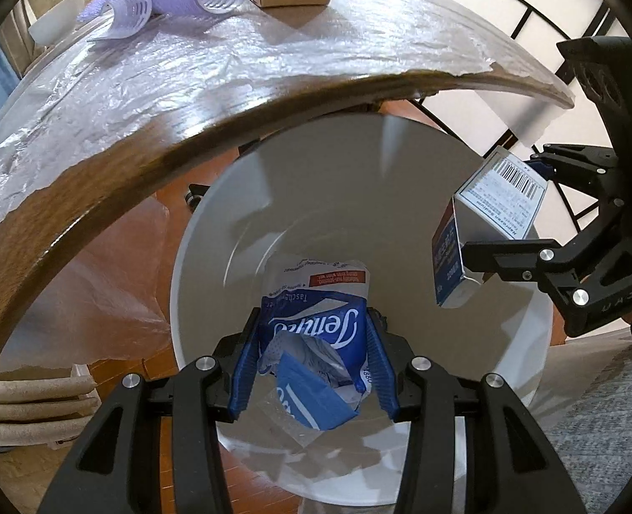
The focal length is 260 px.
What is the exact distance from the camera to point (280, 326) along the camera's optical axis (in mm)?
100

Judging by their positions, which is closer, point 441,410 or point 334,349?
point 441,410

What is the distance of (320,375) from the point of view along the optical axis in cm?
10.0

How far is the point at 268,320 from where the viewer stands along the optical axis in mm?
102

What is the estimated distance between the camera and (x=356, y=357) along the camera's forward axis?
10.2cm

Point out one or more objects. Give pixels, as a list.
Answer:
- white bin [197, 240]
- grey rug [597, 424]
- round wooden table [118, 167]
- beige cushion [29, 400]

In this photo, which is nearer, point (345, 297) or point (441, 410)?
point (441, 410)

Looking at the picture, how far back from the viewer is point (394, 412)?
63 mm

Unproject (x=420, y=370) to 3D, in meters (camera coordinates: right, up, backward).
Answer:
(0.034, -0.036, -0.071)

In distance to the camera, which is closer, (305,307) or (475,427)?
(475,427)

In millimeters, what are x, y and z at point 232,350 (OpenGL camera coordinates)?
(-30, -34, -85)

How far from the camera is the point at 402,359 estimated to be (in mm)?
82

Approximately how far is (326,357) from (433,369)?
0.145 feet

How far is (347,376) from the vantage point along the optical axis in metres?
0.10

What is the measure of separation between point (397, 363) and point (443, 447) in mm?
38

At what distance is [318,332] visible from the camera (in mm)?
98

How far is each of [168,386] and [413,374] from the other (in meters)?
0.08

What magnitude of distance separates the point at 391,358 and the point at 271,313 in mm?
51
